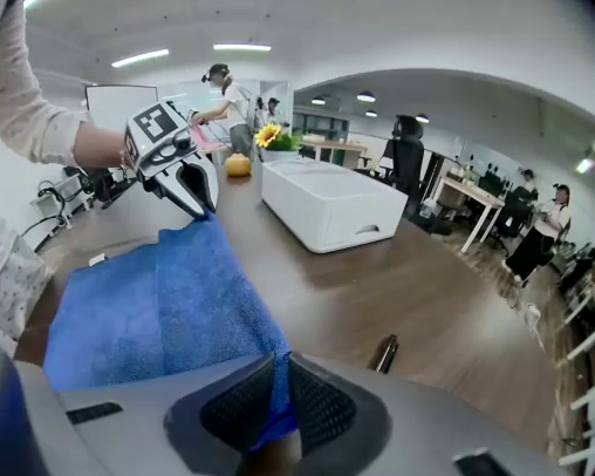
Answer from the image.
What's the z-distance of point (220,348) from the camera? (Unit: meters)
~0.114 meters
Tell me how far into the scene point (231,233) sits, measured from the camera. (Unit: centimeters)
~29.5 centimeters
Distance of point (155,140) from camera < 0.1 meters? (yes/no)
No
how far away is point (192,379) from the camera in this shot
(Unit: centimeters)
~5.2 centimeters
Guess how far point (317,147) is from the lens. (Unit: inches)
~105.8 inches
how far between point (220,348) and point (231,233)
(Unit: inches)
~8.3 inches
